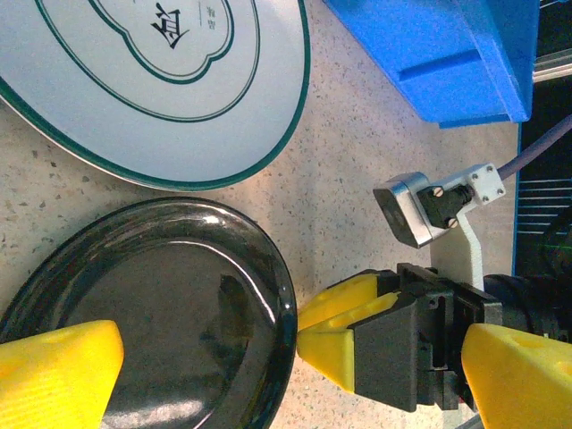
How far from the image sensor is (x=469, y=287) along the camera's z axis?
18.9 cm

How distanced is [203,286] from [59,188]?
0.081 metres

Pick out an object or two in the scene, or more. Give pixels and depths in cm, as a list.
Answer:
- white plate [133, 89]: 16.0 cm
- unreadable dark character [172, 26]: 17.3 cm

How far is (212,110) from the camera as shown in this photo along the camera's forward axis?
0.625ft

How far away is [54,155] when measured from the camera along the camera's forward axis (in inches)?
5.53

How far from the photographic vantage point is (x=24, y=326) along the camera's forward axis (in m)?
0.120

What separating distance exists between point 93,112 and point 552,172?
85.7cm

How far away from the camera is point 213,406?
18.8cm

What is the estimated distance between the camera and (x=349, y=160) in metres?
0.287

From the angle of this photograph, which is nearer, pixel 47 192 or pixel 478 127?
pixel 47 192

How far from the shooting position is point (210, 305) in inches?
7.37

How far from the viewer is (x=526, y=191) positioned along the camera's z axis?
0.740 m

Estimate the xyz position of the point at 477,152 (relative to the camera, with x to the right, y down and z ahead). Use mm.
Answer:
(292, -94, 527)

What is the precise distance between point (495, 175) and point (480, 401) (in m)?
0.139

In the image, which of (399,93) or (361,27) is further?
(399,93)

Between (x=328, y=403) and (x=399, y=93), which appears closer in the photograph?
(x=328, y=403)

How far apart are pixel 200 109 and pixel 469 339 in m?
0.160

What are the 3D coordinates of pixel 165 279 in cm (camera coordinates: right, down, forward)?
(-5.9, 3.2, 16.9)
